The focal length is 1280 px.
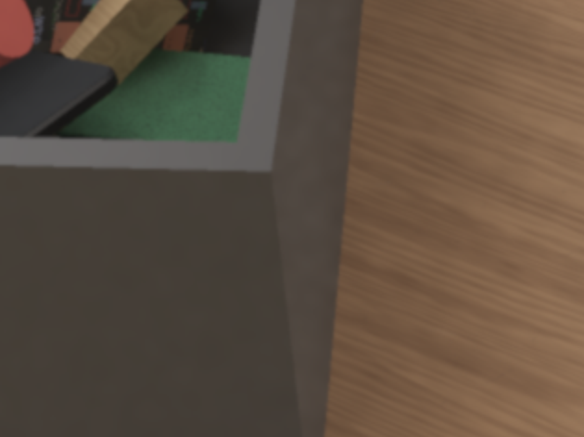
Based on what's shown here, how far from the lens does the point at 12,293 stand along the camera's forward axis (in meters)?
0.40

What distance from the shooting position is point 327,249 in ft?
1.75

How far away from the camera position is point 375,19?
717 mm

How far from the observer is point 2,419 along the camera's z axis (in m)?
0.46

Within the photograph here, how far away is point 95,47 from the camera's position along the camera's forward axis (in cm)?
61.7

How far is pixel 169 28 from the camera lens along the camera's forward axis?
63.7cm
